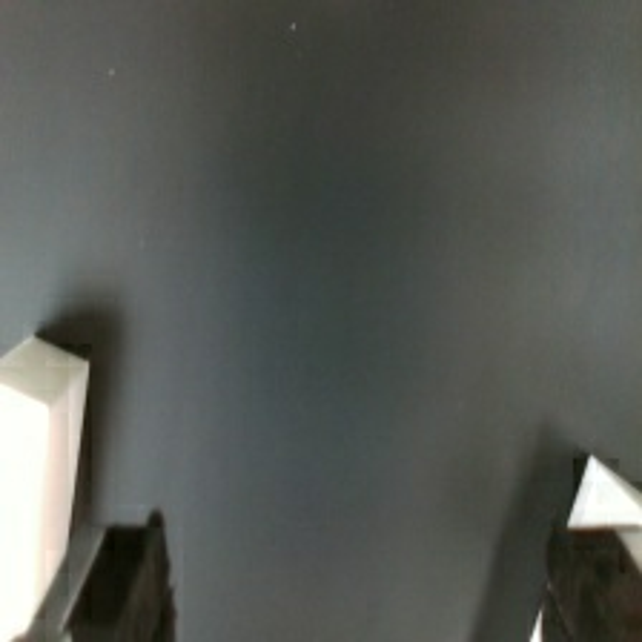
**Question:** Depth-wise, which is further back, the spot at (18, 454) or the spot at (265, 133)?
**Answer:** the spot at (265, 133)

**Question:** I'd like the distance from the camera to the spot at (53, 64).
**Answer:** about 6.0 in

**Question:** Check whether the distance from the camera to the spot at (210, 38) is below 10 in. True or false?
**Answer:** true

